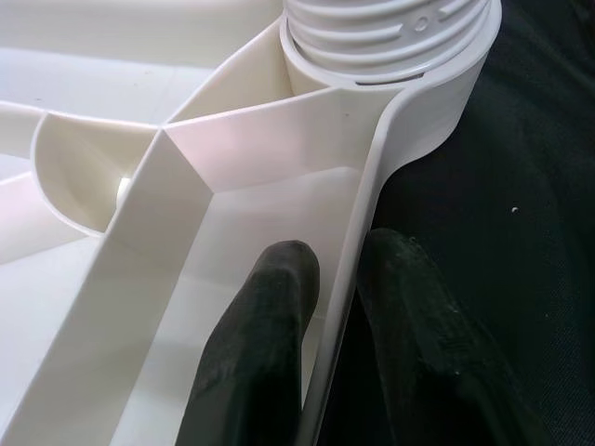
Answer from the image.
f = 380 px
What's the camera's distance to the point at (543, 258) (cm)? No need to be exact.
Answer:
11 cm
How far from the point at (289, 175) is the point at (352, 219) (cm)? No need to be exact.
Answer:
6 cm
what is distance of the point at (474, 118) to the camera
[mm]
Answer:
136 mm
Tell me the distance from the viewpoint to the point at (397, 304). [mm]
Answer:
69 mm
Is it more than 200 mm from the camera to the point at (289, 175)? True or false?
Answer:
False
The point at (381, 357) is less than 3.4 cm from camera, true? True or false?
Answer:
False
